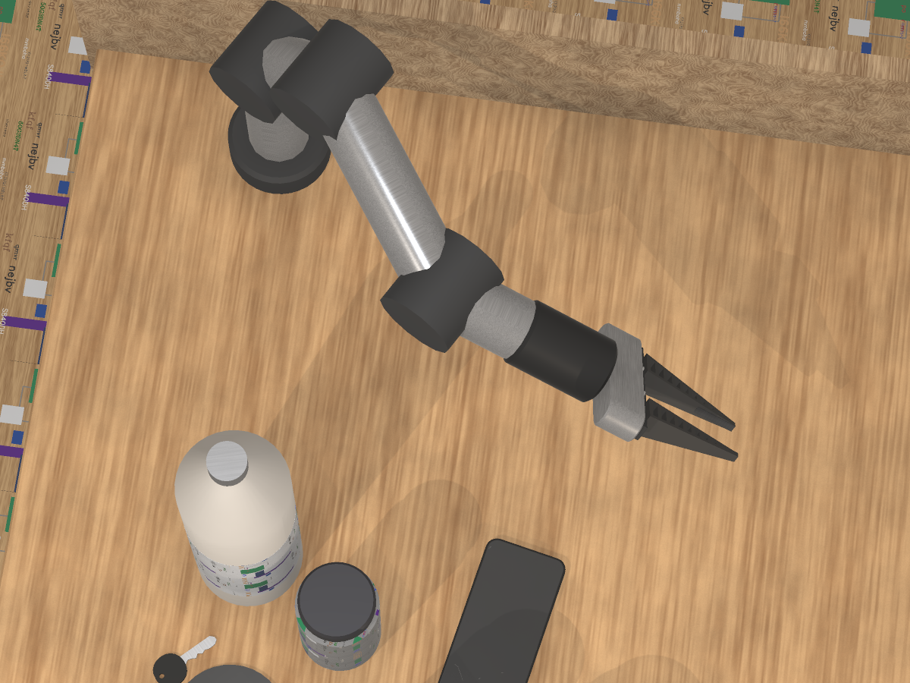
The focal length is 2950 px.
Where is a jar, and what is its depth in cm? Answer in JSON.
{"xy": [338, 616], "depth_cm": 229.4}
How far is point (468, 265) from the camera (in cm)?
227.2
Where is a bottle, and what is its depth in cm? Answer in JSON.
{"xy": [240, 517], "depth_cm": 218.5}
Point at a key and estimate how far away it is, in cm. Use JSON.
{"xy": [177, 663], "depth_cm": 241.0}
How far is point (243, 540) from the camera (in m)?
2.20
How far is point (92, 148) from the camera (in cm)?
254.0
